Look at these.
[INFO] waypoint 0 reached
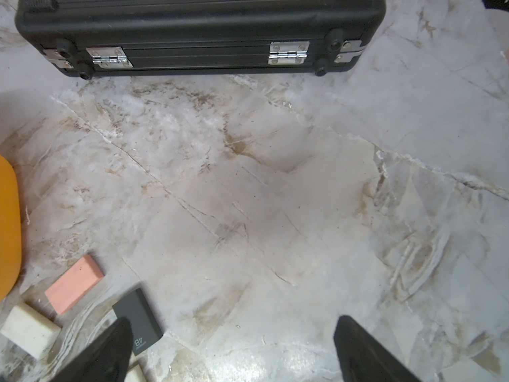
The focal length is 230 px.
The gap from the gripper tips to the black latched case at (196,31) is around 198 millimeters.
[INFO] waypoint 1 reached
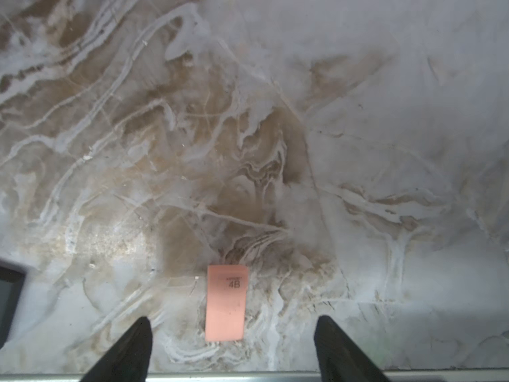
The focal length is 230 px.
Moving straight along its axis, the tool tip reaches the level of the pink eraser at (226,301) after 37 millimeters.
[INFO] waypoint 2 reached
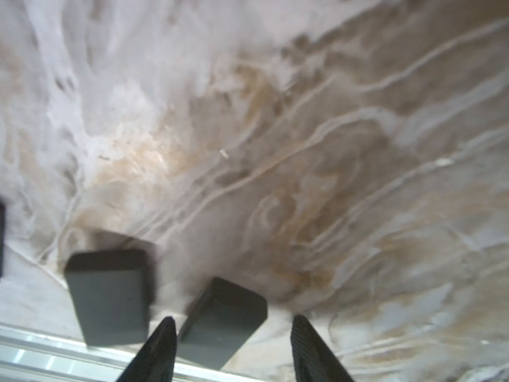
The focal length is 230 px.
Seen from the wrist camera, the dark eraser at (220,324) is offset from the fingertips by 6 millimeters left.
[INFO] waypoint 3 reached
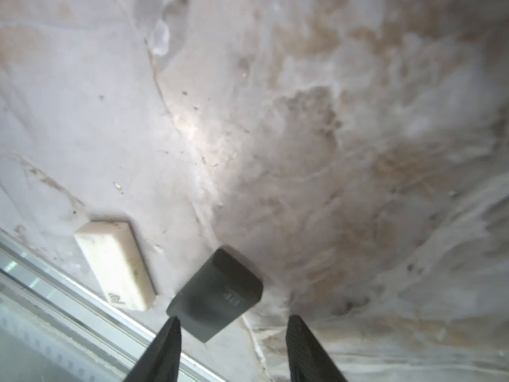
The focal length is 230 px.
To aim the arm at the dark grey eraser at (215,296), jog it 9 millimeters left and 11 millimeters up.
